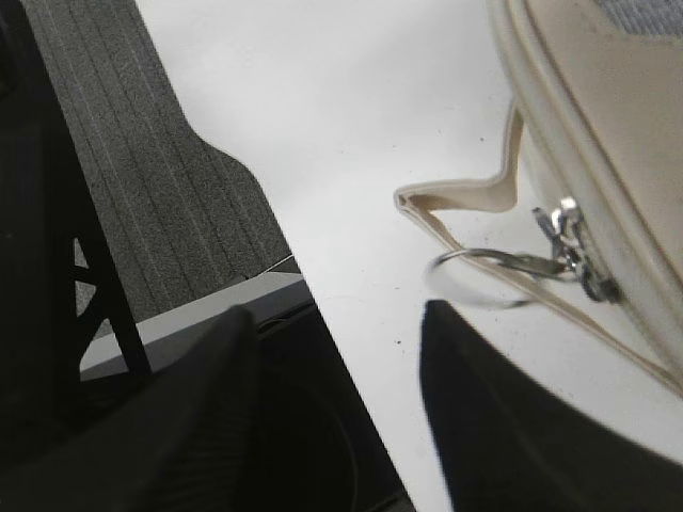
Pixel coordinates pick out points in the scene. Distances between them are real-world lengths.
| point column 475, row 335–point column 364, row 60 distance | 20.4 centimeters. |
| distance point column 235, row 454 to point column 367, row 205 | 17.3 centimeters. |
| distance from camera to point column 475, row 335 | 10.1 centimeters. |
| range to point column 473, row 275 | 24.2 centimeters. |
| far object point column 647, row 437 vs point column 235, row 454 | Point column 647, row 437. |
| point column 527, row 217 to point column 647, row 437 dist | 10.1 centimeters. |
| estimated depth of point column 364, row 60 | 27.2 centimeters. |
| point column 367, row 205 range from camera | 26.3 centimeters. |
